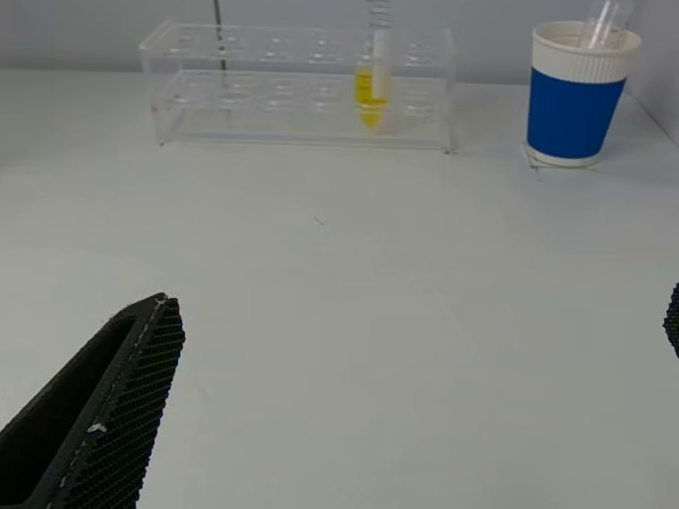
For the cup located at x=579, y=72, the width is 6.3 cm.
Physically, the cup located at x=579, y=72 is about 9.0 cm in length.
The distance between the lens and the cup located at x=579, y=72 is 45.0 cm.
